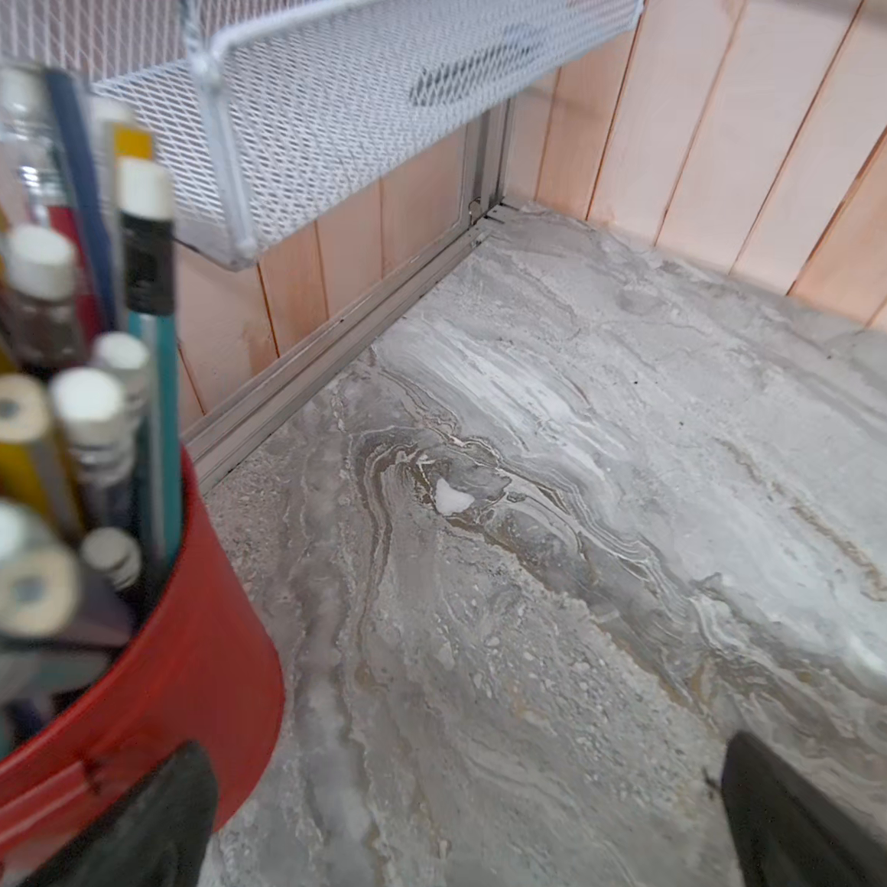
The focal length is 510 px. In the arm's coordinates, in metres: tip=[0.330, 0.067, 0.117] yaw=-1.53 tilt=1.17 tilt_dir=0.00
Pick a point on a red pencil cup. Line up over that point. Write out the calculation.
Red pencil cup: at (176, 675)
Where the gripper would land: (441, 837)
Gap right in the picture ≈ -0.061 m
Gap up in the picture ≈ 0.017 m
Picture right, in the arm's axes = (cos(yaw), sin(yaw)) = (cos(-1.53), sin(-1.53)) = (0.041, -0.999)
Picture up, in the arm's axes = (-sin(yaw), cos(yaw)) = (0.999, 0.041)
Move = gap right × picture right + gap up × picture up = -0.061 × (0.041, -0.999) + 0.017 × (0.999, 0.041) = (0.014, 0.062) m
Target = tip + move = (0.330, 0.067) + (0.014, 0.062) = (0.344, 0.129) m
Distance to move = √(0.014² + 0.062²) = 0.064 m
Lined up before moving (within 0.02 m)? 0.064 ≥ 0.02, so no
